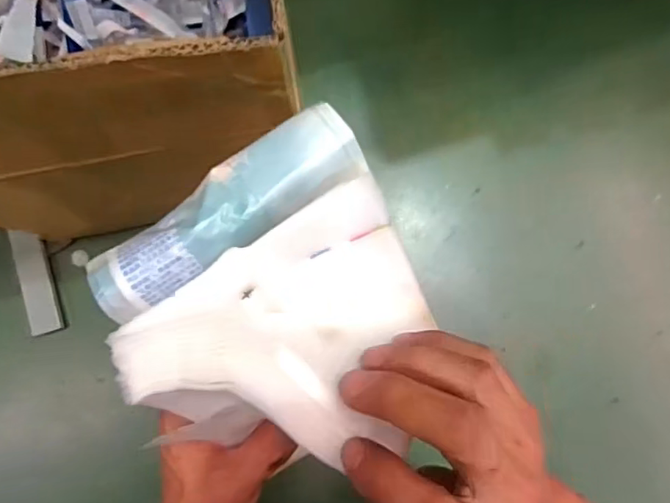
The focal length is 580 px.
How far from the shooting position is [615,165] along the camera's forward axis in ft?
2.34

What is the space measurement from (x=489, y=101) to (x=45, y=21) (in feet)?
1.66

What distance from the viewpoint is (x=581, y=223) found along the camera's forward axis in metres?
0.71

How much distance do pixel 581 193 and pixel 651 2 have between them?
0.25 metres

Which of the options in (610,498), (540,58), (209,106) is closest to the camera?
(209,106)

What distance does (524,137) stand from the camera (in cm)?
73.4

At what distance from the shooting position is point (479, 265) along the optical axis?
719 mm

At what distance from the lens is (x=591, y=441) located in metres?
0.67

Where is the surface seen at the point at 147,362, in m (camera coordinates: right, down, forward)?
(-0.083, 0.049, 0.257)

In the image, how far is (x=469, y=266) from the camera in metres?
0.72

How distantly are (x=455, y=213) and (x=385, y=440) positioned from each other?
0.51m

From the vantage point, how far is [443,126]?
0.73 metres

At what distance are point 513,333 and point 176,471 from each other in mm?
483

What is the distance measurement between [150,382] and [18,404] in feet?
1.88

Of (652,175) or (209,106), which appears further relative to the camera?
(652,175)

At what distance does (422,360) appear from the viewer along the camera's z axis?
24.5cm

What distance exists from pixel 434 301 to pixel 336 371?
473 millimetres

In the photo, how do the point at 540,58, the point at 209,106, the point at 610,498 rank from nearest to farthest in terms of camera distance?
1. the point at 209,106
2. the point at 610,498
3. the point at 540,58

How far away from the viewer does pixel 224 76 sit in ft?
1.16

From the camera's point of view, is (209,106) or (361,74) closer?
(209,106)

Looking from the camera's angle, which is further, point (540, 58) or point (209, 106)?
point (540, 58)

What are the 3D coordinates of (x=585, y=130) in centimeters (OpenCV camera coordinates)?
(31.1, -15.0, 72.4)

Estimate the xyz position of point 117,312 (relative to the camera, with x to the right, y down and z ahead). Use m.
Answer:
(-0.097, 0.027, 0.260)
